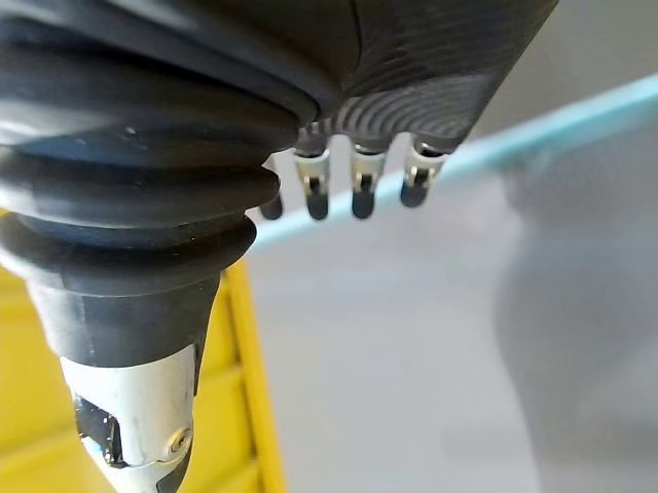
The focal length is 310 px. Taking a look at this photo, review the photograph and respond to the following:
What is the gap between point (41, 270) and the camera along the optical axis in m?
0.050

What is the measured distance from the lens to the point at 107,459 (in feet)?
0.238

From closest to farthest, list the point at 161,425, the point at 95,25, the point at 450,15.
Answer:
the point at 95,25, the point at 450,15, the point at 161,425

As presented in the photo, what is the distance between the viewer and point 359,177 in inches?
6.52

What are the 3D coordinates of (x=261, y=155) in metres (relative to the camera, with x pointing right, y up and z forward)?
(-0.012, 0.020, 0.061)

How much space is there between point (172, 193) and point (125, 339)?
0.107 feet

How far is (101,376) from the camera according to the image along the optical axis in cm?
6.4

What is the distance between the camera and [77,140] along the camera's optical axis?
0.134 ft

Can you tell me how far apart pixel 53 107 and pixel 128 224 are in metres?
0.017

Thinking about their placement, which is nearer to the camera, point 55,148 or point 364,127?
point 55,148

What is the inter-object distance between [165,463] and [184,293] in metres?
0.053

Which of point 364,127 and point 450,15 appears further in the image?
point 364,127

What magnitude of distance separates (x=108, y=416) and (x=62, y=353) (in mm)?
18

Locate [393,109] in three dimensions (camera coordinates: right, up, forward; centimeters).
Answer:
(1.8, 3.8, 8.0)

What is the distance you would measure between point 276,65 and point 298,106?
0.011m

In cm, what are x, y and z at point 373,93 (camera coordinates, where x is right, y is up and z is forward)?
(1.2, 3.9, 7.4)

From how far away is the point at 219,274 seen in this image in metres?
0.071

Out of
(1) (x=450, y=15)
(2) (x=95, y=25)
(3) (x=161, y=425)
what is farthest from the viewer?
(3) (x=161, y=425)

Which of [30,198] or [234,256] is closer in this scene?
[30,198]

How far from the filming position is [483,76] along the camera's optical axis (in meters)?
0.070

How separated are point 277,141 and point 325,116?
0.013 metres

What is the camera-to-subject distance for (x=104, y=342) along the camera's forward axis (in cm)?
6.1

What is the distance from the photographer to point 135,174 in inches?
1.83
